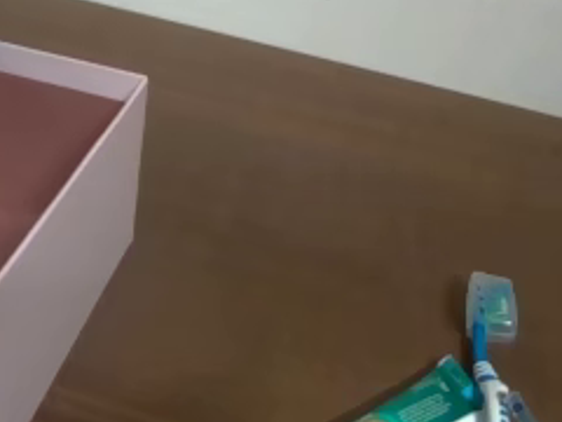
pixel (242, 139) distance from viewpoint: 20 inches
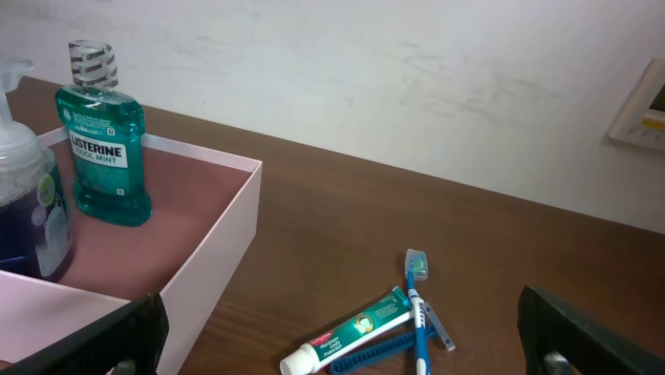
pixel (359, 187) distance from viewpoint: 21 inches
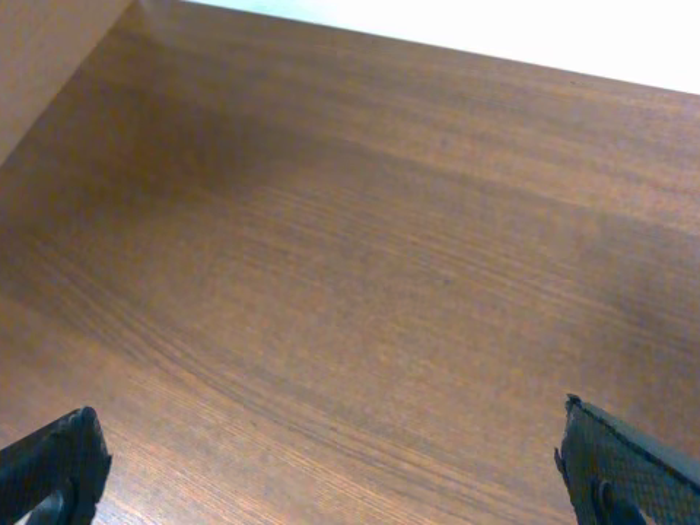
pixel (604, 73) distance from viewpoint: 18 inches
